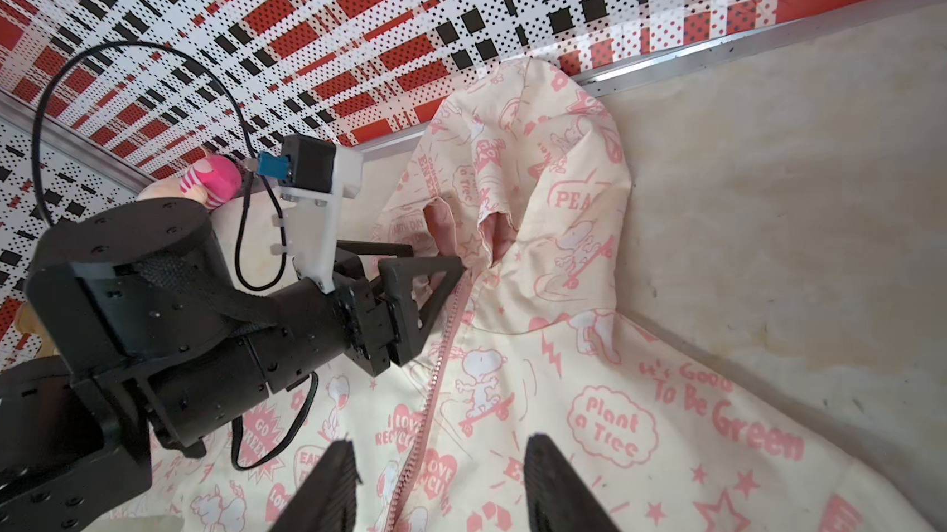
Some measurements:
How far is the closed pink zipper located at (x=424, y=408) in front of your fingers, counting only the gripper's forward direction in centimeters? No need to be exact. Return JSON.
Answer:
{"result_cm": 14}
